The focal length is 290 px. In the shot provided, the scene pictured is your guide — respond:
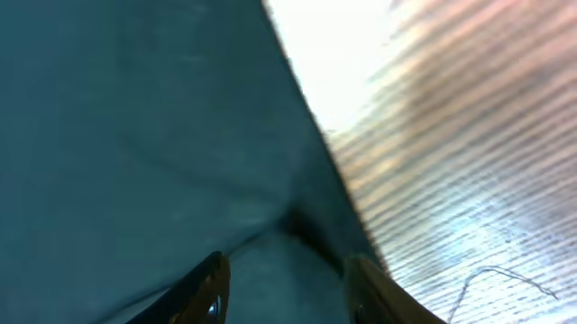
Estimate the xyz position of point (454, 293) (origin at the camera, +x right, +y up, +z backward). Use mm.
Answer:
(78, -62, -134)

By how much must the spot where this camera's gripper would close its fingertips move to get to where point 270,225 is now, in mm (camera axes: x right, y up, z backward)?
(-8, 1, -57)

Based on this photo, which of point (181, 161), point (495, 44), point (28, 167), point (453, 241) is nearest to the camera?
point (495, 44)

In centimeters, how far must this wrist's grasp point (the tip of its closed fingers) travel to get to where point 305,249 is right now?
5.7

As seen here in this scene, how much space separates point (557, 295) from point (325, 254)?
0.097 metres

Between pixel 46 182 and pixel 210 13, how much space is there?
162 mm

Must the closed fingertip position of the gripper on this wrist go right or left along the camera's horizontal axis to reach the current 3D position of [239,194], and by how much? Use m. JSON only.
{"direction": "left", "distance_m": 0.024}

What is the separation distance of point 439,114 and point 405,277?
0.078m

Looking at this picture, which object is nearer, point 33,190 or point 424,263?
point 424,263

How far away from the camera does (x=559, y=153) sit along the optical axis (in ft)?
0.354

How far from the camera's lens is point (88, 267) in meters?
0.205

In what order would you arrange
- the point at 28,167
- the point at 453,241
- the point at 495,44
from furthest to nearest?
the point at 28,167
the point at 453,241
the point at 495,44

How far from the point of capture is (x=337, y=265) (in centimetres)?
14.7

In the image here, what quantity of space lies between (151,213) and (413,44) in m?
0.162

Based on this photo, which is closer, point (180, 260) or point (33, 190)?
point (180, 260)

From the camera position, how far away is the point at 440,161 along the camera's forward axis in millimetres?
121

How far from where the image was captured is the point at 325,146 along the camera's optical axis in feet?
0.438

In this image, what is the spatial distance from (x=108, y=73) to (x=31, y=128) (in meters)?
0.077

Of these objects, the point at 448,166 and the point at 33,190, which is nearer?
the point at 448,166

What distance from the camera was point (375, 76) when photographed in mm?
119

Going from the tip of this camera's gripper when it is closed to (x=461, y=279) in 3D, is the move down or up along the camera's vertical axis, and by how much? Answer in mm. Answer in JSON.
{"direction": "down", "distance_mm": 19}

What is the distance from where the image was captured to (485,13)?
0.338 feet

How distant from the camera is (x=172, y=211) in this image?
0.169 m

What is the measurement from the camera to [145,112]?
0.155m

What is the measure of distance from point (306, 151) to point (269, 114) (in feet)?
0.080

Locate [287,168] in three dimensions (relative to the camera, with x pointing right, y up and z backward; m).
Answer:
(0.001, -0.004, -0.140)

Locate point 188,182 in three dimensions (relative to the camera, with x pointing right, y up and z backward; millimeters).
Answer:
(-53, -12, -159)
